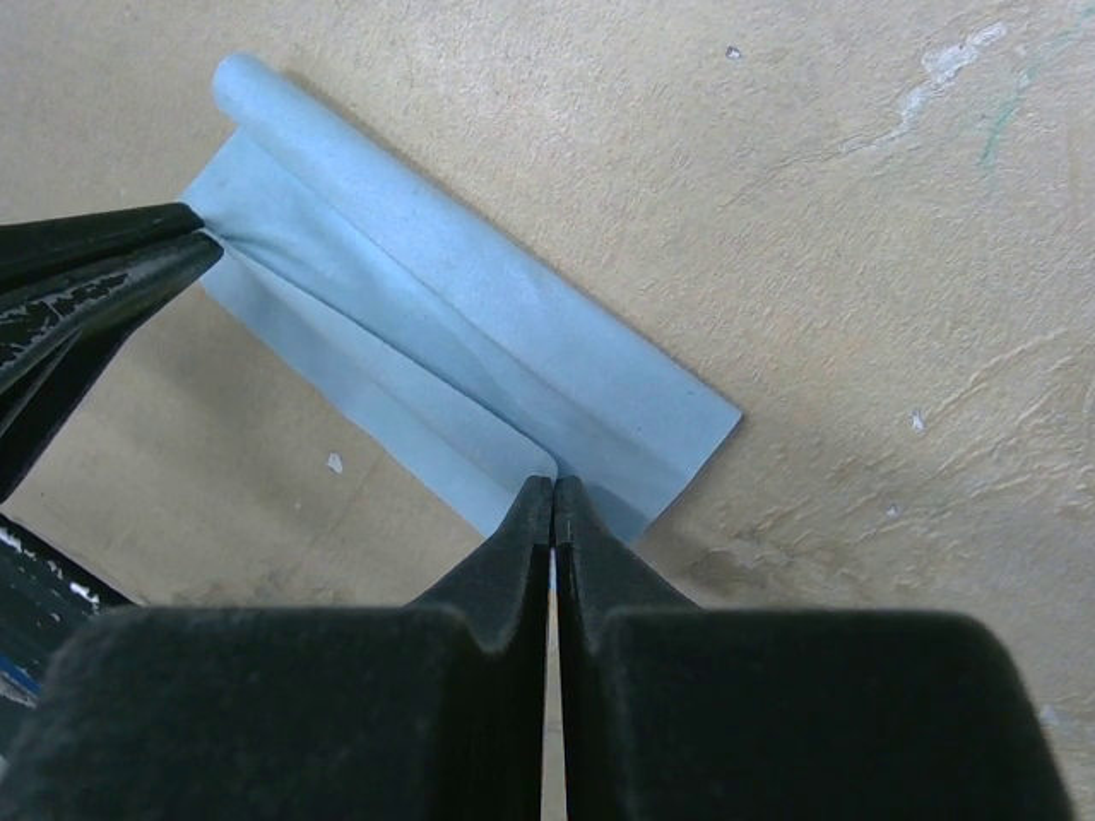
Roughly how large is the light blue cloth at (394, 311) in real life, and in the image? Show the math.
Physical span ≈ 13.9 cm
Opposite edges: (203, 169), (661, 509)
Span in the image = sqrt((661 - 203)^2 + (509 - 169)^2) = 570 px
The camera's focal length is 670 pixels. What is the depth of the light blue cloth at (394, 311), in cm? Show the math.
Depth = focal length * physical span / span in the image = 670 * 13.9 / 570 = 16.3 cm
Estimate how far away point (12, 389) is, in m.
0.126
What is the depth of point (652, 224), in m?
0.140
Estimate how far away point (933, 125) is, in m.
0.119
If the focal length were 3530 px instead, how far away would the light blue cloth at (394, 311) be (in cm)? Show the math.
Depth = focal length * physical span / span in the image = 3530 * 13.9 / 570 = 86.1 cm
